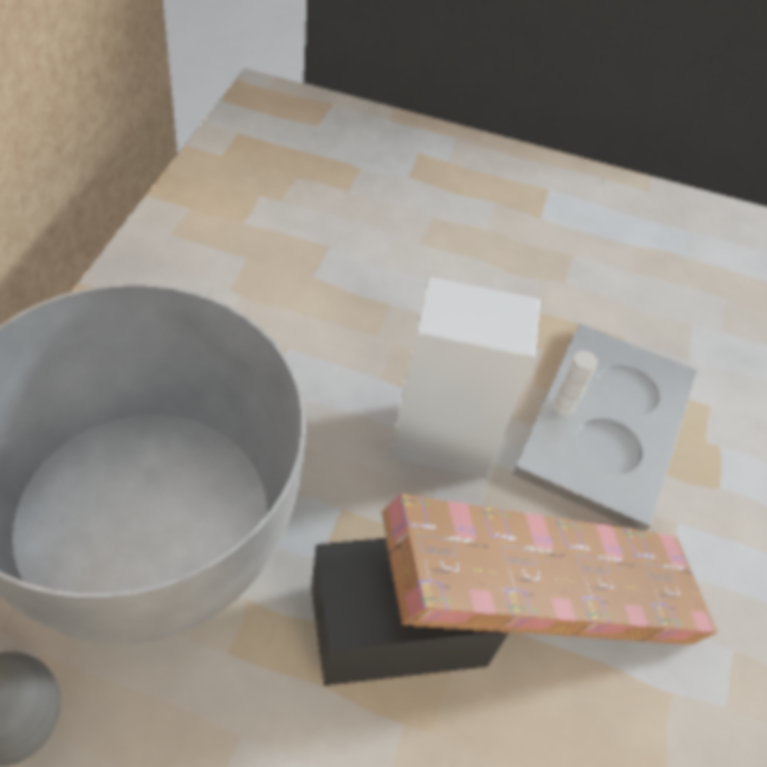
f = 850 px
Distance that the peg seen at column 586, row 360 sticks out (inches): 2.1 inches
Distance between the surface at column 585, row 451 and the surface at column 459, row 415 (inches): 4.7 inches
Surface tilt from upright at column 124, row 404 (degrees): 23°
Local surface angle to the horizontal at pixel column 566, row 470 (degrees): 0°
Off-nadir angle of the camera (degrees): 38°
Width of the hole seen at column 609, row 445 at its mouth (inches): 1.8 inches
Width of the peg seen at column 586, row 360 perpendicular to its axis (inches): 0.6 inches
